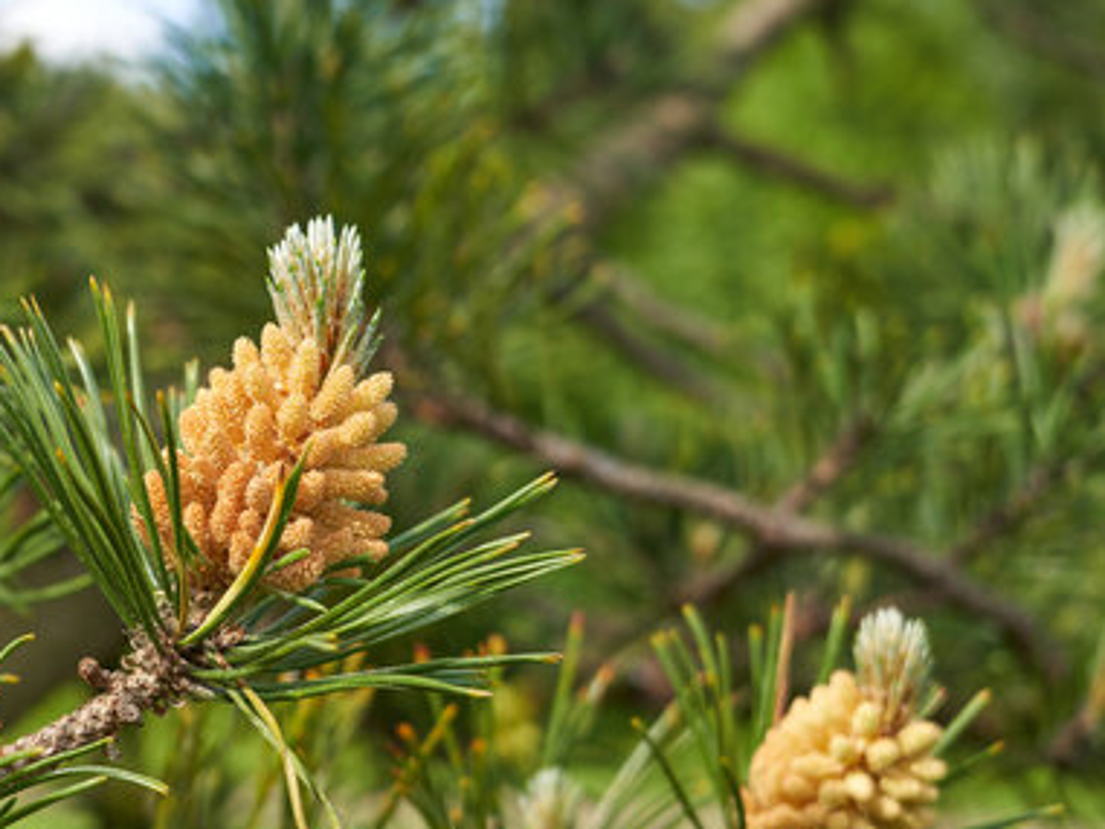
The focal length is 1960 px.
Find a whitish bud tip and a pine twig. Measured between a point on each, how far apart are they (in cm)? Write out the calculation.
Whitish bud tip: pixel (323, 291), depth ≈ 26.3 cm
Pine twig: pixel (784, 505), depth ≈ 59.0 cm
Gap across the image ≈ 13.0 cm
Depth gap = 59.0 - 26.3 = 32.7 cm
Straight-line distance = √(gap across the image² + depth gap²) = √(13.0² + 32.7²) = 35.2 cm
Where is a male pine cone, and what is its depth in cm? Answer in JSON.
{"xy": [288, 430], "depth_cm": 26.5}
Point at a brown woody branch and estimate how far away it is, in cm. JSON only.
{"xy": [755, 520], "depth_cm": 57.5}
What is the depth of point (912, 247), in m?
0.77
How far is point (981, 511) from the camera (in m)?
0.60
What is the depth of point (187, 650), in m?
0.27
